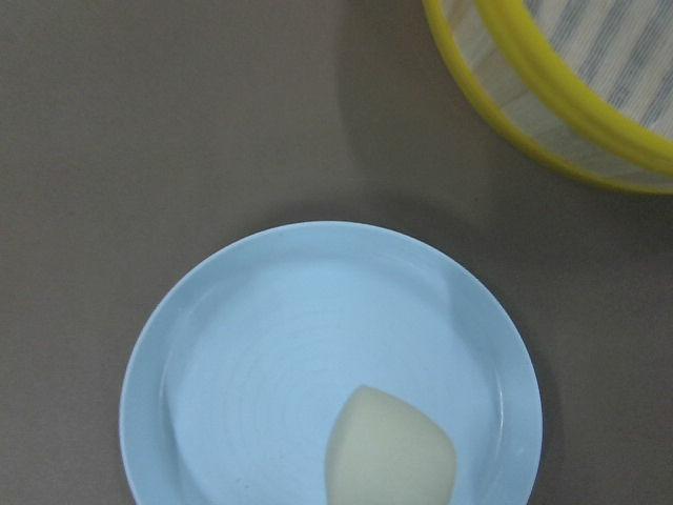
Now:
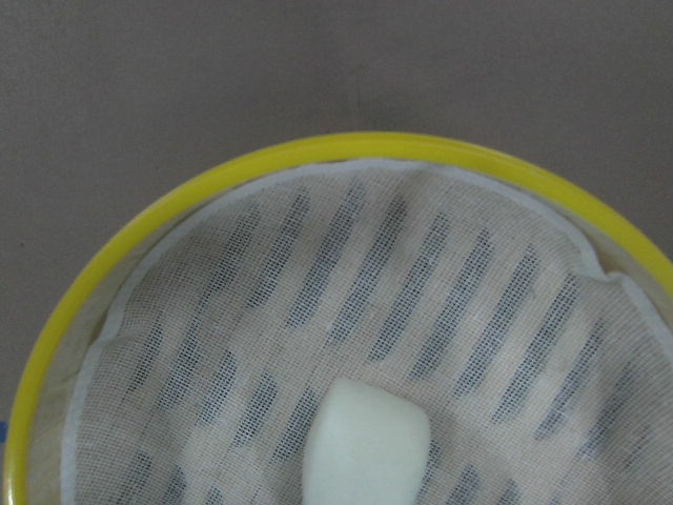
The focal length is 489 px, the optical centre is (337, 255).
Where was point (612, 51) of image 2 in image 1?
out of view
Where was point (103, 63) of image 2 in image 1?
out of view
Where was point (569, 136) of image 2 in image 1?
out of view
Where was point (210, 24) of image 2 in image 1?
out of view
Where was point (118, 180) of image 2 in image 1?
out of view
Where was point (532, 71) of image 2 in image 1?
out of view
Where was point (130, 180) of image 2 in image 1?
out of view
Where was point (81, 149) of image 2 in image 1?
out of view
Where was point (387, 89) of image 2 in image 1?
out of view
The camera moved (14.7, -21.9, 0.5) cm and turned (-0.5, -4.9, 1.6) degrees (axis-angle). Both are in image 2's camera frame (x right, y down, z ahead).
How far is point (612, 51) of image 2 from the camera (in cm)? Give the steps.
Match in image 1: out of view, so can't triangulate
Depth by eye: about 17.2 cm
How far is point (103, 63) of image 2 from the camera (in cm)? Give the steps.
Match in image 1: out of view, so can't triangulate
Depth by eye: about 18.8 cm
